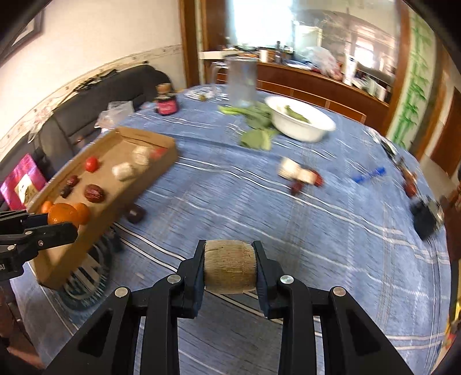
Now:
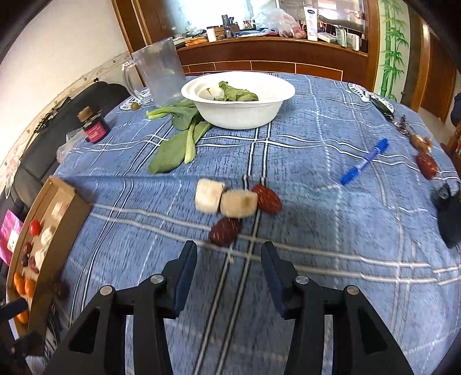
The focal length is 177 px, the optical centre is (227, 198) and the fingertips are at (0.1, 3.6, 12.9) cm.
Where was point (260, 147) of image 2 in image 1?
[310, 153]
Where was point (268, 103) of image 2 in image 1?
[317, 128]
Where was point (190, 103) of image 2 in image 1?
[259, 112]
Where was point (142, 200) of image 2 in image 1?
[235, 162]
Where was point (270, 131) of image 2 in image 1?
[314, 146]
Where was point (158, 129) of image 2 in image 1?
[234, 121]
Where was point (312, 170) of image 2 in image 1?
[338, 171]
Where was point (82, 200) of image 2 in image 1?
[175, 150]
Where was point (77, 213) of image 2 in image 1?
[169, 158]
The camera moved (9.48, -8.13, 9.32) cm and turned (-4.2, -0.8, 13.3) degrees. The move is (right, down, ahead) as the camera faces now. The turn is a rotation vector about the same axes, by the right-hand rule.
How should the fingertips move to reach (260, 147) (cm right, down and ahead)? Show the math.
In image 1: (310, 153)
Lens distortion: too large to triangulate
Depth by eye: about 19.7 cm
Right of the camera: about 3.8 cm
Down from the camera: about -5.9 cm
Offset = (right, down, depth) - fingertips = (3.8, -5.9, 19.7) - (0.1, 3.6, 12.9) = (3.7, -9.5, 6.8) cm
Is that point where the fingertips would close? no
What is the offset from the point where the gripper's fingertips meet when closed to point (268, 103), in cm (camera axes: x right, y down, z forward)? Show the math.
In image 1: (317, 128)
Lens distortion: too large to triangulate
Depth by eye: about 16.7 cm
Right of the camera: about 4.4 cm
Down from the camera: about -10.3 cm
Offset = (right, down, depth) - fingertips = (4.4, -10.3, 16.7) - (0.1, 3.6, 12.9) = (4.3, -13.9, 3.8) cm
Is that point where the fingertips would close? no
